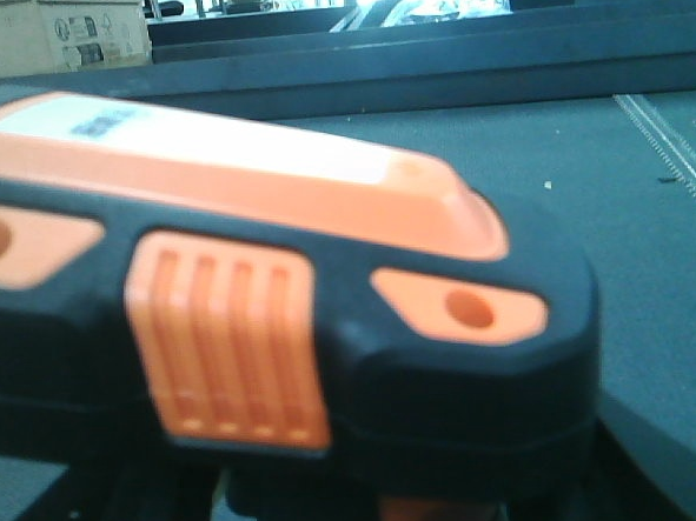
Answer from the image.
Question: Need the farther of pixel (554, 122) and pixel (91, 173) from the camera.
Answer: Pixel (554, 122)

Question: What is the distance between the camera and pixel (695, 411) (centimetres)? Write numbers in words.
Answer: Twenty-eight centimetres

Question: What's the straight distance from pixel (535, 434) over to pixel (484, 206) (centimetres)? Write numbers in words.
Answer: Three centimetres

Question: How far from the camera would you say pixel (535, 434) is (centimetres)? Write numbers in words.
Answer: Six centimetres

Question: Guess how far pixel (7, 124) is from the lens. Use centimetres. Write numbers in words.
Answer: Eight centimetres

